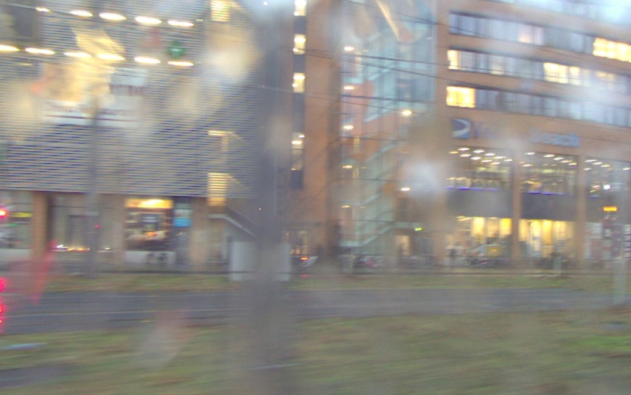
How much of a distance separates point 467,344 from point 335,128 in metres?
42.4

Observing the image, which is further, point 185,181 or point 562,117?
point 562,117

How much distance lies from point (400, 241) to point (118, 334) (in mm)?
37954

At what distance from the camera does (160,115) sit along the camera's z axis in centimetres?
4036

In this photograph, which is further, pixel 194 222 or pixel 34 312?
pixel 194 222

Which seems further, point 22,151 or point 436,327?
point 22,151

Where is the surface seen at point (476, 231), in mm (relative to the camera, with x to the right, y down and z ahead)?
(14602, 3010, 53125)

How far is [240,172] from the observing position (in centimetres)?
4151

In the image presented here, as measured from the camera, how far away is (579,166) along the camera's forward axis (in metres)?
57.1

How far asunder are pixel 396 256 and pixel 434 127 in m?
13.1

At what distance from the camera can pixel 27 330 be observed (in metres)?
8.23

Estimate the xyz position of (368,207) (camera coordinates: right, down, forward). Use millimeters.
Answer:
(4355, 801, 48158)

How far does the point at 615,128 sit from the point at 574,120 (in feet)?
17.7

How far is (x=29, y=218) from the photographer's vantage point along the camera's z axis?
38282mm

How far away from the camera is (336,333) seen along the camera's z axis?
888 centimetres

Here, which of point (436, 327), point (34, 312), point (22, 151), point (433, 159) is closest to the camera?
point (436, 327)

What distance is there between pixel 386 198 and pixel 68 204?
24925 millimetres

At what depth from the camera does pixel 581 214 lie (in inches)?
2255

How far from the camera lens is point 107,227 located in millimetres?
41604

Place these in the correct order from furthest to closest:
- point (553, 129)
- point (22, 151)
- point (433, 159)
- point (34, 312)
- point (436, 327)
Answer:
point (553, 129), point (433, 159), point (22, 151), point (34, 312), point (436, 327)

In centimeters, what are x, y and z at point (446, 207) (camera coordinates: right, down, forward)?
(1173, 91, 5257)

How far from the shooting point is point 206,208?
41.4m

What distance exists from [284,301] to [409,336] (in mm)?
5502
